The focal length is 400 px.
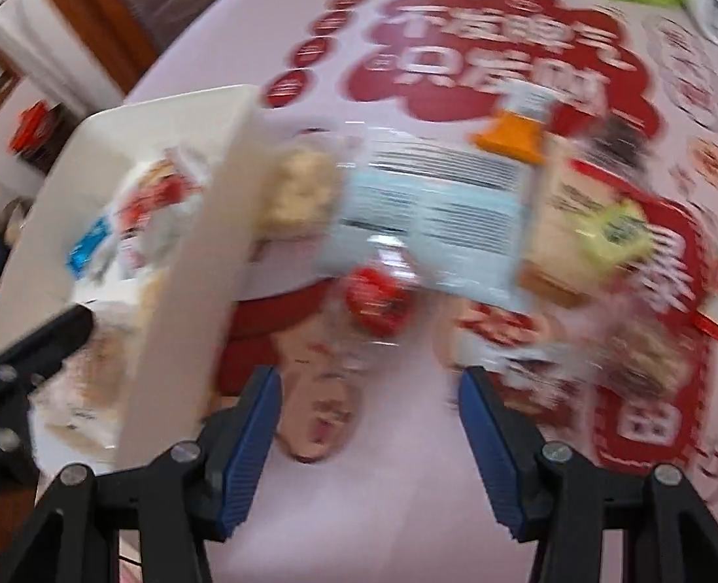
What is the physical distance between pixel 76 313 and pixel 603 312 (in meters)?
0.292

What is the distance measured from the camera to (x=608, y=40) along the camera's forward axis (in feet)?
1.062

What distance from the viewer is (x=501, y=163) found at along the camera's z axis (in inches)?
10.24

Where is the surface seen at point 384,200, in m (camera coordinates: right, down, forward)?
(0.017, -0.063, 0.271)

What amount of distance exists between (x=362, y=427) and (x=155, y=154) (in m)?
0.350

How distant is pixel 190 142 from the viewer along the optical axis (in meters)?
0.347

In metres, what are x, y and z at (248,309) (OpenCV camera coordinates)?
(-0.085, 0.014, 0.298)

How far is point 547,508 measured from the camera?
2.58 inches

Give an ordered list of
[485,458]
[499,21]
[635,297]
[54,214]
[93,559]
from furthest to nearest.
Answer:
[499,21], [54,214], [635,297], [485,458], [93,559]

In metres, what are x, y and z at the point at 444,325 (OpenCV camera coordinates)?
(0.056, 0.022, 0.259)

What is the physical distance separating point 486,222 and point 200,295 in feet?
0.634

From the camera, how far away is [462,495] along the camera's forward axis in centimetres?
21.6

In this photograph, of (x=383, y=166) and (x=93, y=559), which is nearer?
(x=93, y=559)

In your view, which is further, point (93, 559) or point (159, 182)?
point (159, 182)

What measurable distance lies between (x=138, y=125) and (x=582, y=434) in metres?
0.462

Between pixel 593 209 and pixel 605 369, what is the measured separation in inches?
4.34

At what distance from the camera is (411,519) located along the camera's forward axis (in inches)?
8.55

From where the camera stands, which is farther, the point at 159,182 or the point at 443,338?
the point at 159,182

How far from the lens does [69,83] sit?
42.27 inches

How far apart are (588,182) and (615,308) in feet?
0.298

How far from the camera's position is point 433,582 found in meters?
0.198

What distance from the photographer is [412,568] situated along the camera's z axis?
205 millimetres

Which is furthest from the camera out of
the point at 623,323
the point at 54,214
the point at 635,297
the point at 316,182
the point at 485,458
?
the point at 54,214
